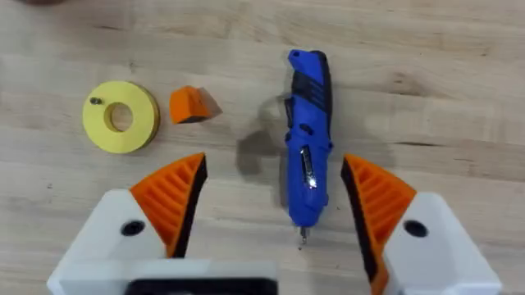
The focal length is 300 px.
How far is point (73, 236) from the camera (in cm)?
40.2
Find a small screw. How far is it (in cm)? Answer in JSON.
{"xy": [97, 102], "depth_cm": 36.4}
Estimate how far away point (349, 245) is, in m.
0.391
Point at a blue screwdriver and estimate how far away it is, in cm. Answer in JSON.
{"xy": [308, 140], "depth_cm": 33.9}
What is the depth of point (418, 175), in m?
0.381
